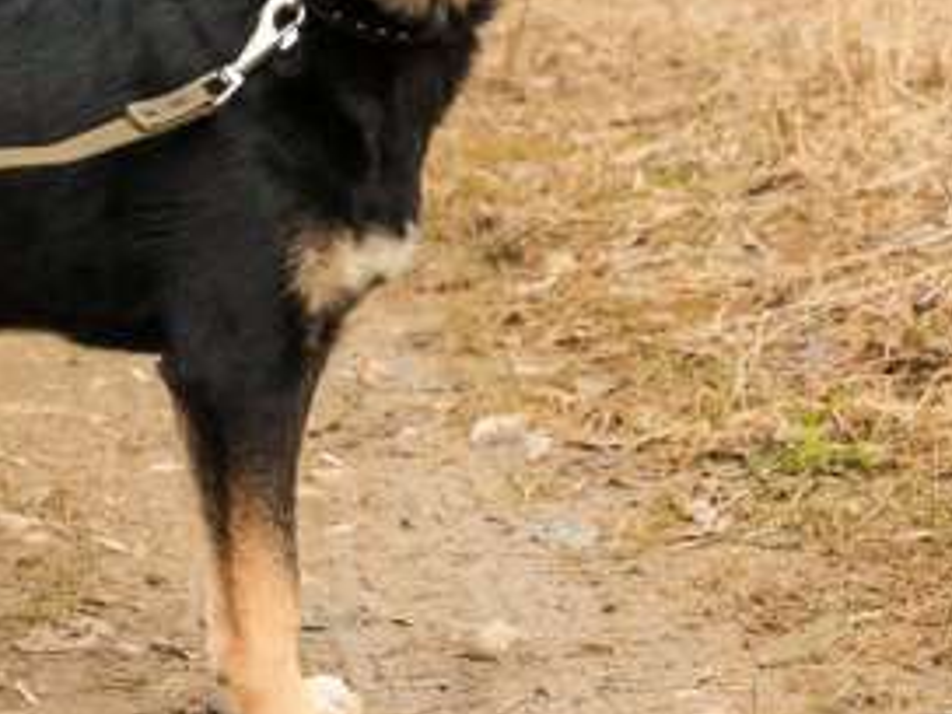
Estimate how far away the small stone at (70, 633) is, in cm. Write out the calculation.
Edge pixels: (14, 641), (114, 632)
Actual size ≈ 21.5 cm
Size in pixels = √((114 − 14)² + (641 − 632)²) = 100 px
Focal length ≈ 2450 px
Distance from the camera = focal length × actual size / size in pixels = 2450 × 21.5 / 100 = 526.8 cm
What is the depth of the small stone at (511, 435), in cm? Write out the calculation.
Edge pixels: (471, 428), (554, 443)
Actual size ≈ 20.9 cm
Size in pixels = √((554 − 471)² + (443 − 428)²) = 84 px
Distance from the camera = focal length × actual size / size in pixels = 2450 × 20.9 / 84 = 609.6 cm
